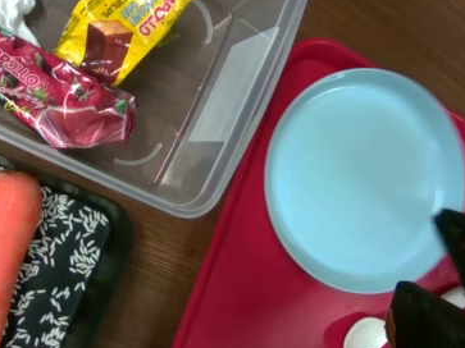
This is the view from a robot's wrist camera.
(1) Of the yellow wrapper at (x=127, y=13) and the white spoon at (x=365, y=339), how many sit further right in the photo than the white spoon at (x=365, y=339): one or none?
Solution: none
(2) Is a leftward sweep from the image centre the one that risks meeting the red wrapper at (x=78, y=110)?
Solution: yes
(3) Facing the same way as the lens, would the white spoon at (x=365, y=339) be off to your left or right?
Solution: right
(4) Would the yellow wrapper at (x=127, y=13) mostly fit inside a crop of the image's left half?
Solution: yes
